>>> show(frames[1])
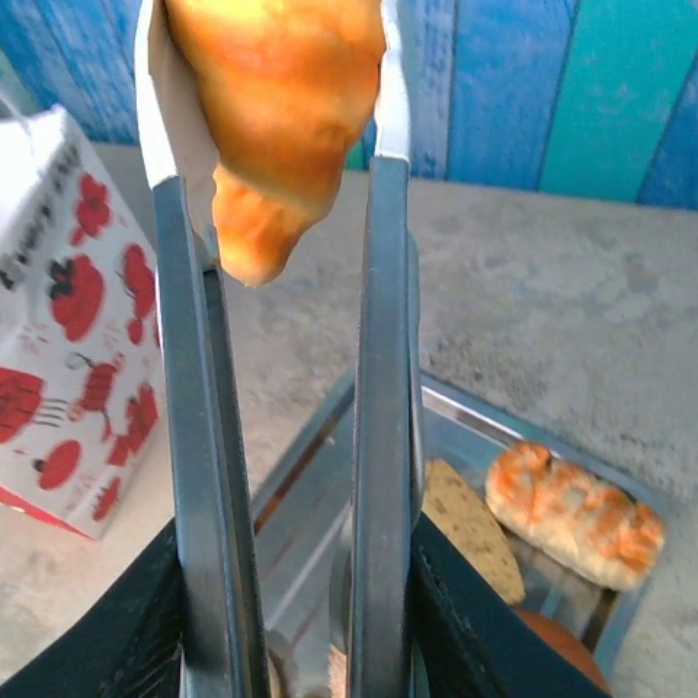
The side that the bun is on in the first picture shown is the right.
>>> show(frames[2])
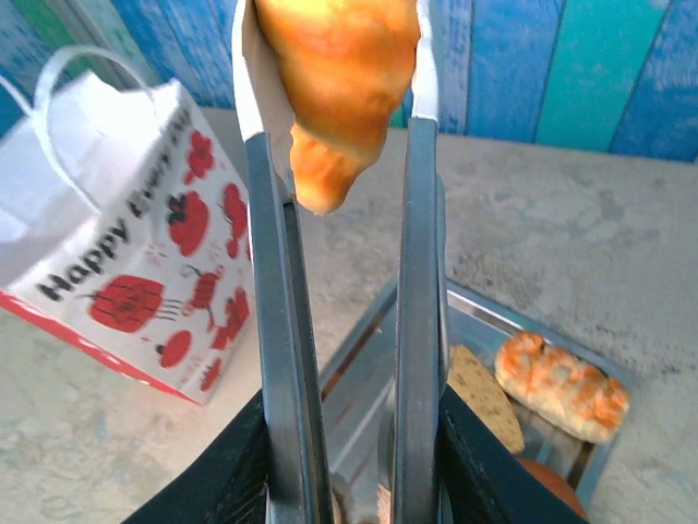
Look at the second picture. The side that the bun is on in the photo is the right.
